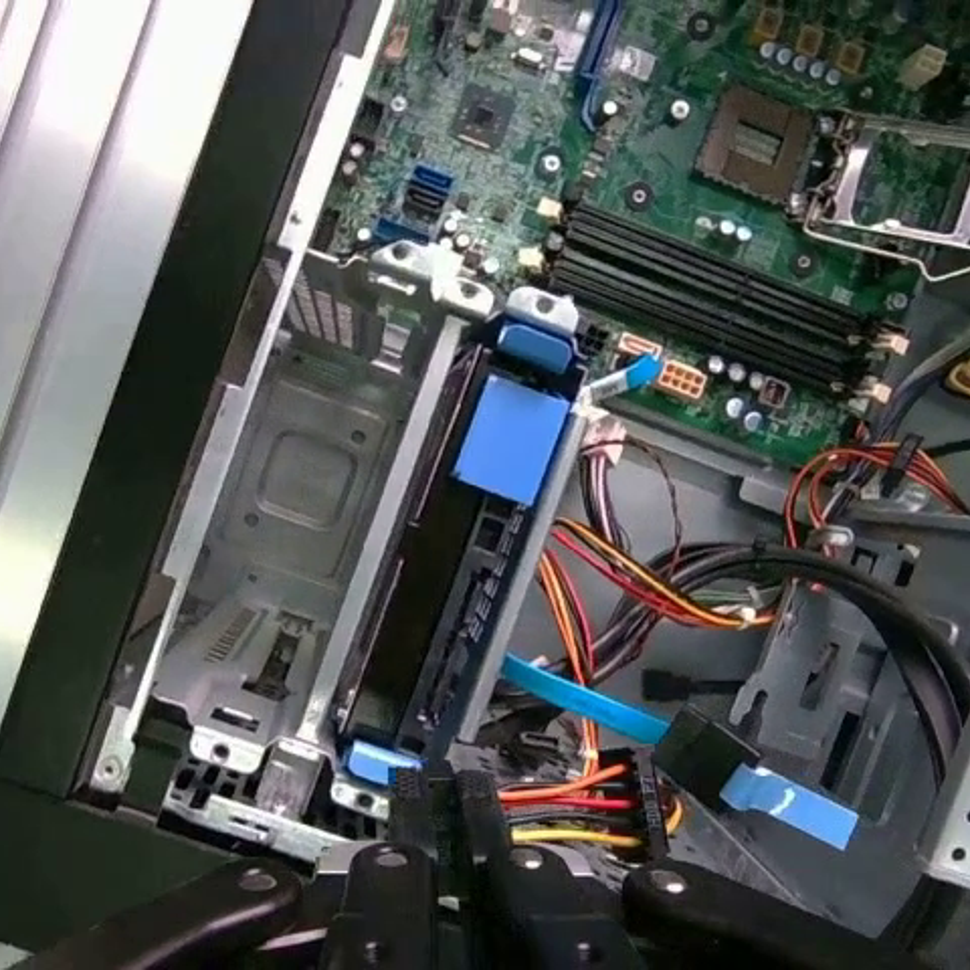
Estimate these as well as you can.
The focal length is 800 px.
**Question:** Tell me the width of the small chip seen at x=483, y=116 in the real world. A rough figure will do. Use a full sentence.
**Answer:** The true width of the small chip seen at x=483, y=116 is 2 centimeters.

